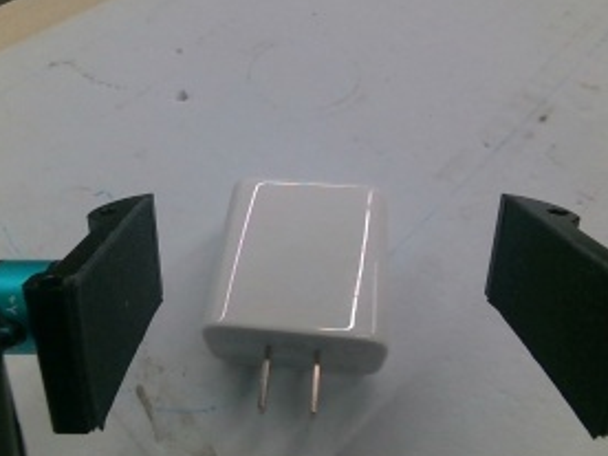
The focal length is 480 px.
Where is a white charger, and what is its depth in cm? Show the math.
Location: (300, 274)
Endpoints: (212, 297), (380, 297)
Apparent span = 380 - 212 = 168 px
Physical span ≈ 4.3 cm
Distance = focal length * physical span / apparent span = 480 * 4.3 / 168 = 12.3 cm
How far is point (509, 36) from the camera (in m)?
0.226
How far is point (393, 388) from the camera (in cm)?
13.4
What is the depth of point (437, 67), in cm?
21.4
